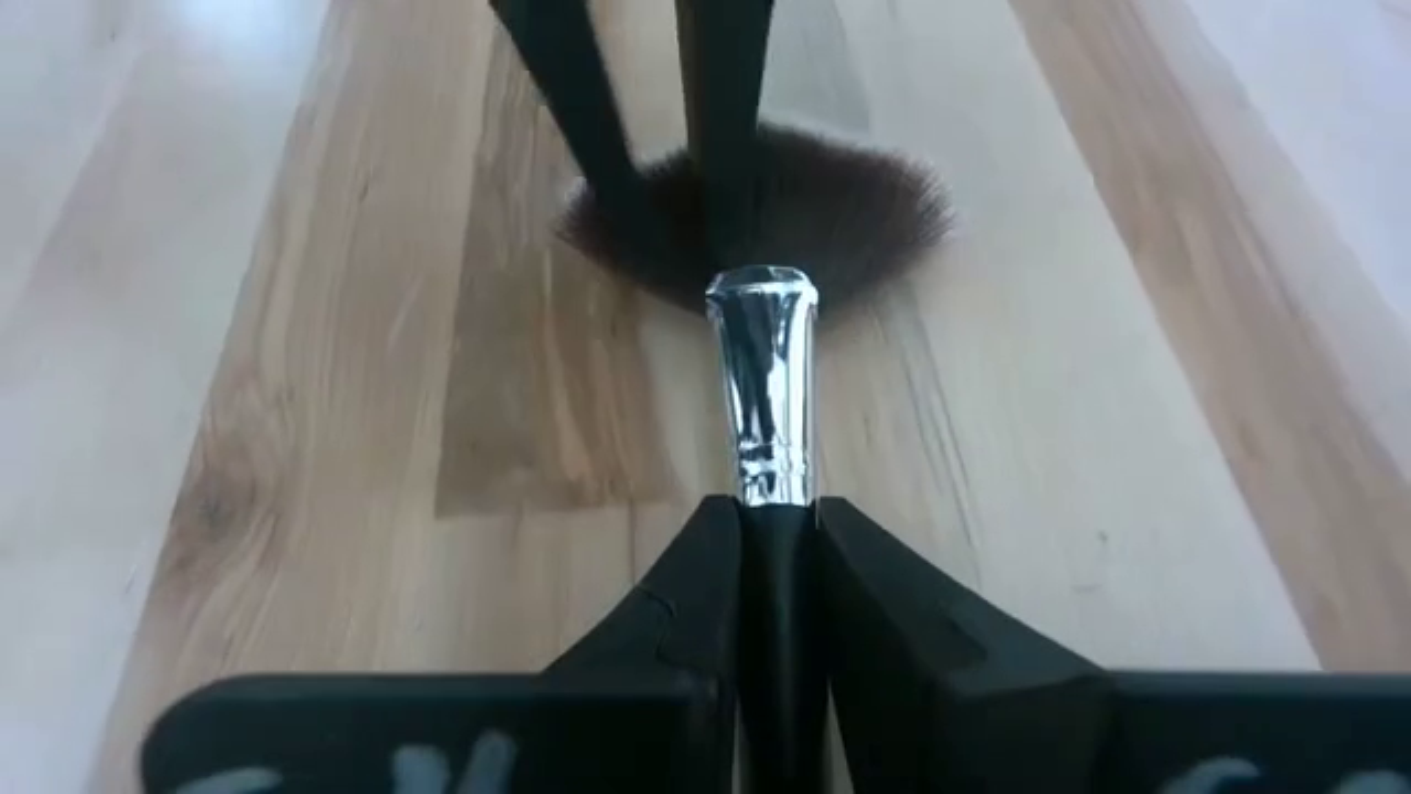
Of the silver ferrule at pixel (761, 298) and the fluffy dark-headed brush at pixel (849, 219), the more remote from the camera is the fluffy dark-headed brush.
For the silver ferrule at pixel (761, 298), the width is 1.4 cm.
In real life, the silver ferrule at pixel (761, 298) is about 3.9 cm long.
